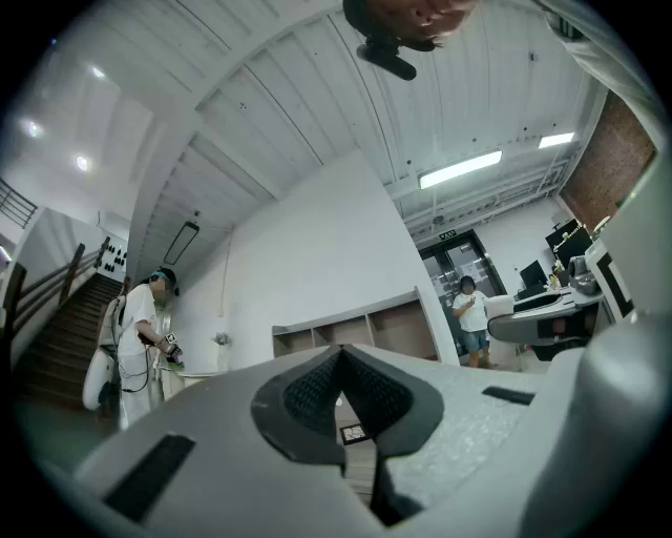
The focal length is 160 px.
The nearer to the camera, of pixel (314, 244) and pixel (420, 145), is pixel (314, 244).
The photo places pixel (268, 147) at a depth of 1.30 m.
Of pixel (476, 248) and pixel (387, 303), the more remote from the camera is pixel (476, 248).
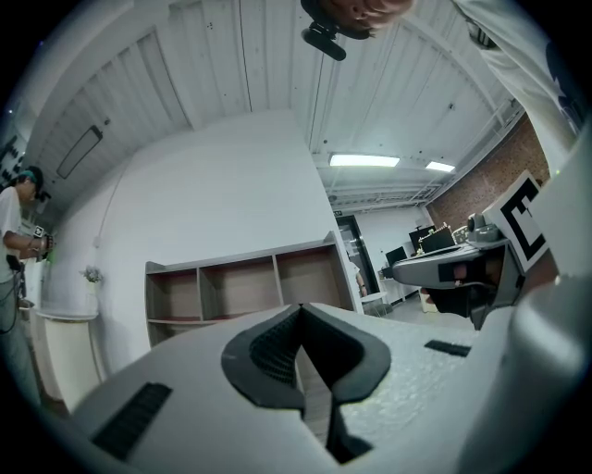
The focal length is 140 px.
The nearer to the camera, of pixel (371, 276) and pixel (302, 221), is pixel (302, 221).
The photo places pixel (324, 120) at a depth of 1.50 m.
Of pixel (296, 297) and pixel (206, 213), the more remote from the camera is pixel (206, 213).
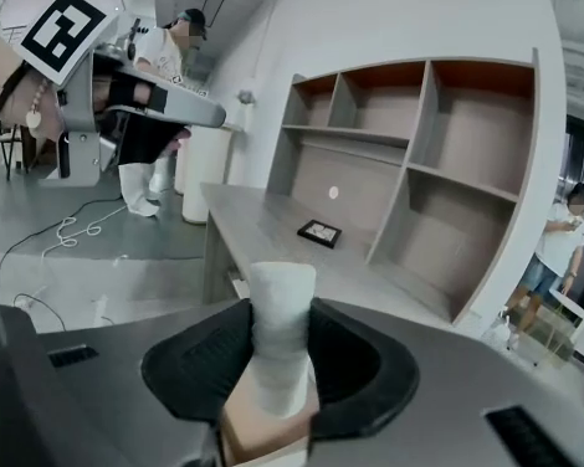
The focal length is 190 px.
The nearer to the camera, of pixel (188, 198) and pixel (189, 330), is pixel (189, 330).
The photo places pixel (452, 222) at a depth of 0.41 m.
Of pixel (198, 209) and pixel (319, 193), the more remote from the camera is pixel (198, 209).
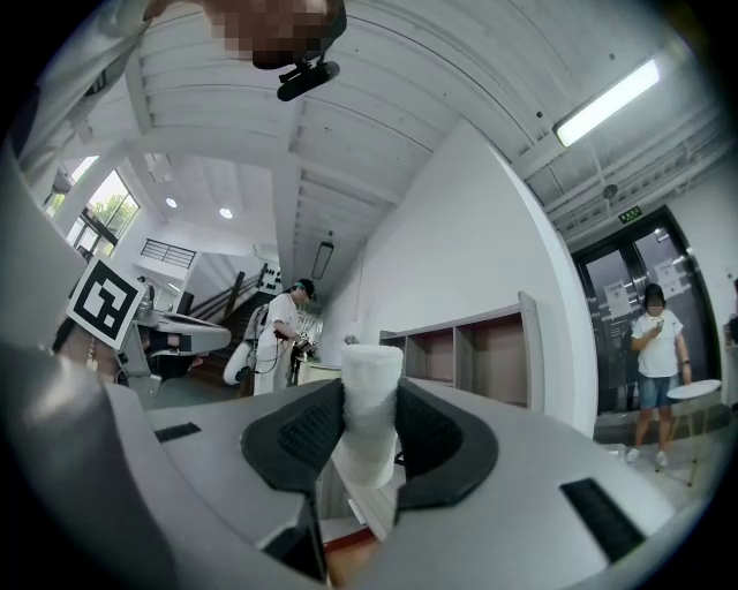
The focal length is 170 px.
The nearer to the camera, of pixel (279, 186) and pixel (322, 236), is pixel (279, 186).
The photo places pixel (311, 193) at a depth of 1.92 m.
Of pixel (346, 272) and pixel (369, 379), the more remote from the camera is pixel (346, 272).
